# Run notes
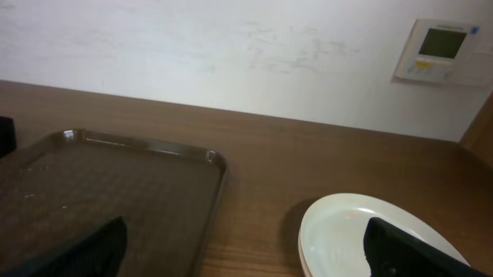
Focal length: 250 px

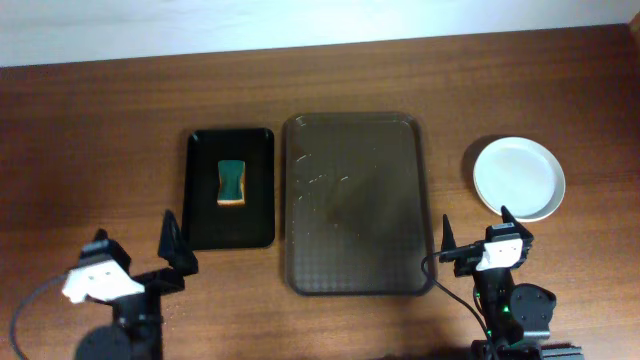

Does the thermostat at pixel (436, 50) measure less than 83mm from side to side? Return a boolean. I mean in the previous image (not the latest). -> false
